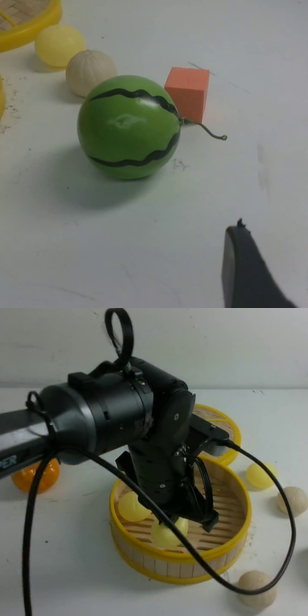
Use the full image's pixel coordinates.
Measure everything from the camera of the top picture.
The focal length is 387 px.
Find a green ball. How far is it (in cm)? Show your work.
Position in the image: (128, 126)
Opposite edges: (95, 86), (161, 166)
Span in pixels = sqrt((161 - 95)^2 + (166 - 86)^2) = 104 px
Physical span: about 7.2 cm
Distance = focal length * physical span / span in pixels = 387 * 7.2 / 104 = 26.8 cm
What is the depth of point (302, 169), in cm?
29.1
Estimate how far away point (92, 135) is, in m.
0.26
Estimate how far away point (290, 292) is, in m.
0.22
